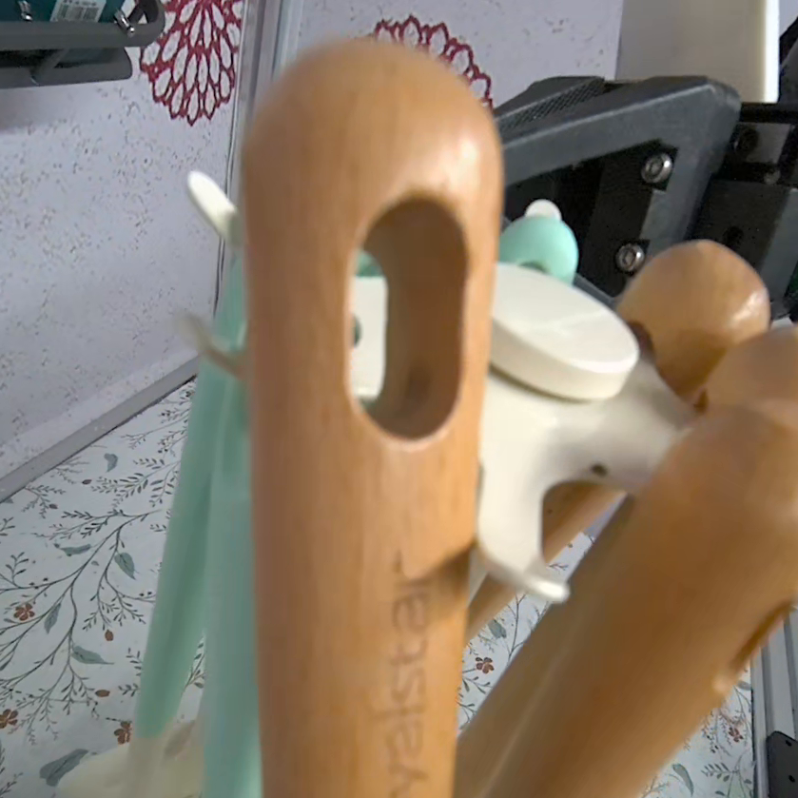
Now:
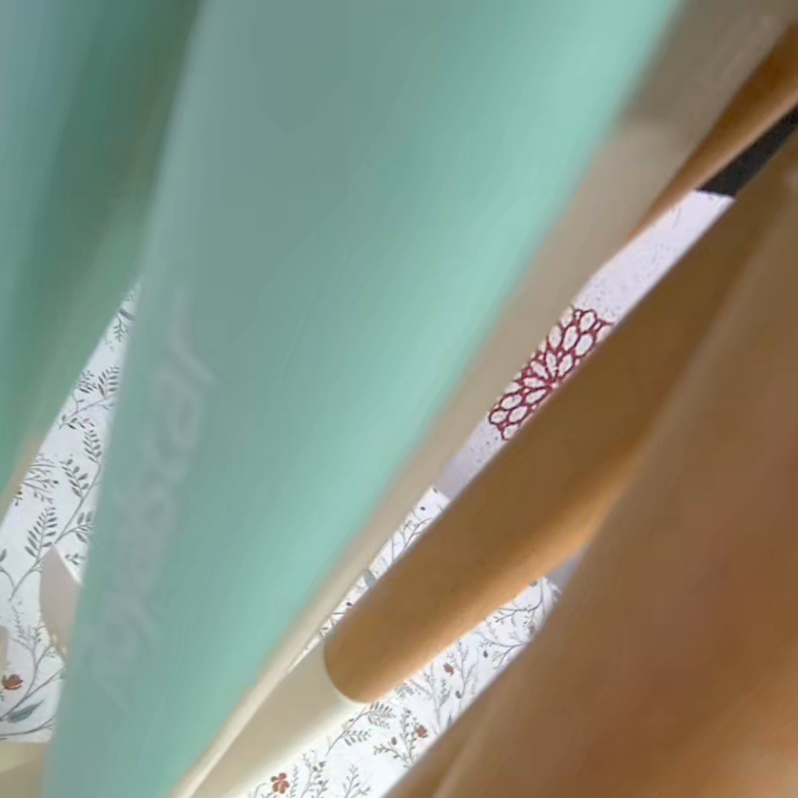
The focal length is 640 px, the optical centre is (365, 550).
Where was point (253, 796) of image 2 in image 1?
out of view
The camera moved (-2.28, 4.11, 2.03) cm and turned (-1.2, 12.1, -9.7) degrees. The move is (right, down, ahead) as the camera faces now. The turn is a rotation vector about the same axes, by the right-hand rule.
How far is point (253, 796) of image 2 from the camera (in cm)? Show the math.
In image 1: out of view, so can't triangulate
Estimated depth ≈ 40.9 cm
